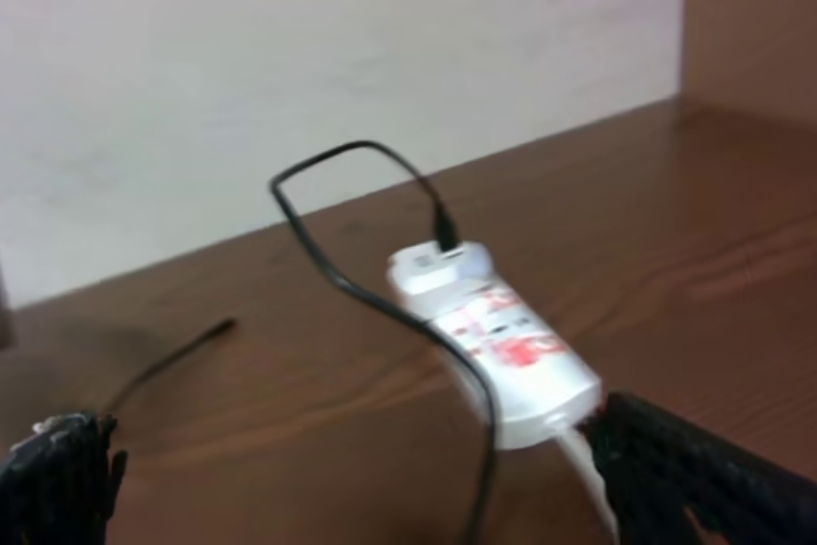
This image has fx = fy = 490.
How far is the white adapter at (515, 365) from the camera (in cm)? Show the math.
Physical size ~ 15.0 cm
Endpoints: (434, 242), (560, 432)
Size in the image = sqrt((560 - 434)**2 + (432 - 242)**2) = 228 px
Depth = focal length * physical size / size in the image = 490 * 15.0 / 228 = 32.2 cm
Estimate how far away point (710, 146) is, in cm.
49.4
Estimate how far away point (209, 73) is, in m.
0.533
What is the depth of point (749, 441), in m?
0.239
